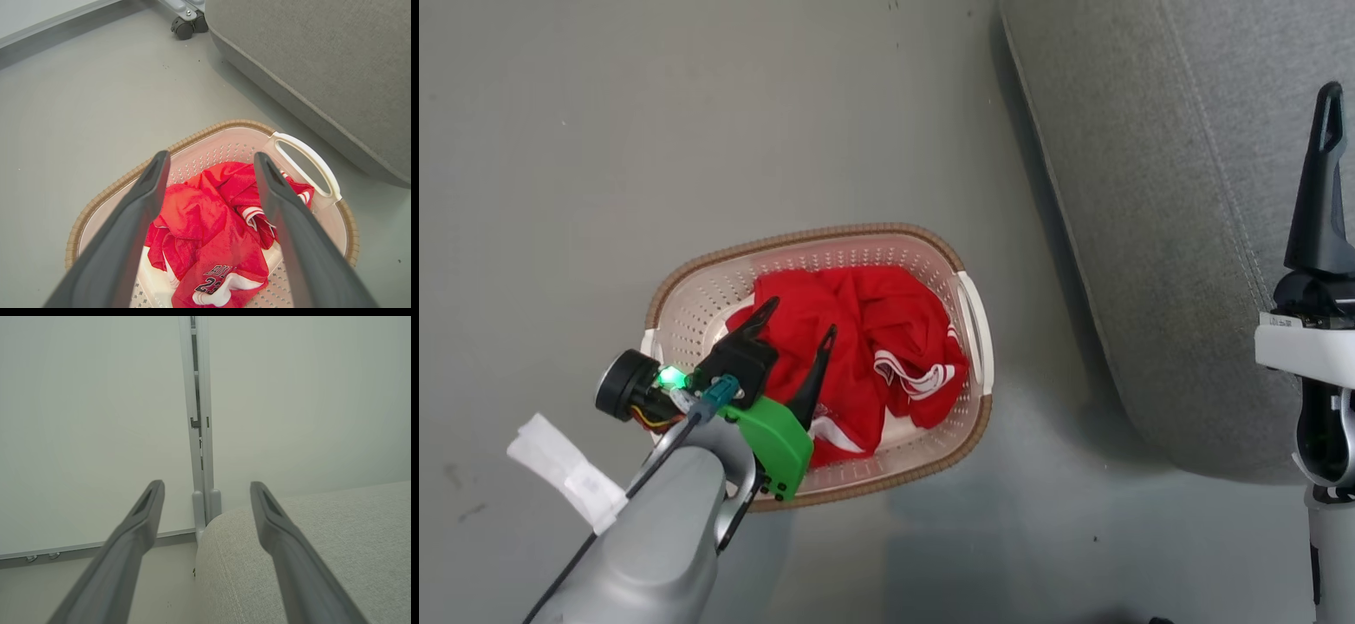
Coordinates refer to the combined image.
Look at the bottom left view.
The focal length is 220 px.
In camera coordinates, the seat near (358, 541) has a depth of 12 inches.
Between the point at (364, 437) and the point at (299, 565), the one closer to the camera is the point at (299, 565).
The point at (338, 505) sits 16 inches from the camera.
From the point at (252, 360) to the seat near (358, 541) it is 22 inches.
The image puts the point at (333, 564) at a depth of 11 inches.
